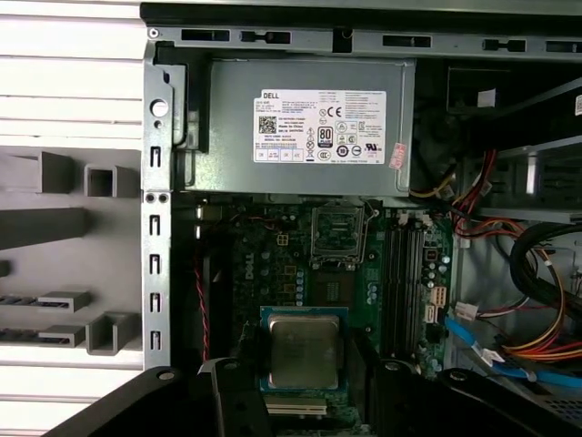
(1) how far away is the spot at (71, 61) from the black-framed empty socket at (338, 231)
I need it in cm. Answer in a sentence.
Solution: The Euclidean distance from the black-framed empty socket at (338, 231) to the spot at (71, 61) measures 32cm.
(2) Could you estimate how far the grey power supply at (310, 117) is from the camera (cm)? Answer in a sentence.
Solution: Looking through the camera, the grey power supply at (310, 117) is about 21cm away.
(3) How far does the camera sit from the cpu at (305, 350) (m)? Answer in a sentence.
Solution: From where the picture was taken, the cpu at (305, 350) is about 0.15m away.
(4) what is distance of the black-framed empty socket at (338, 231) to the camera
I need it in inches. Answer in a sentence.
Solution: In this image, the depth of the black-framed empty socket at (338, 231) is roughly 14in.
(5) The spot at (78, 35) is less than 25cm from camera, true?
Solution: No.
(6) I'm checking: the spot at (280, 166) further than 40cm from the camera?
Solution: No.
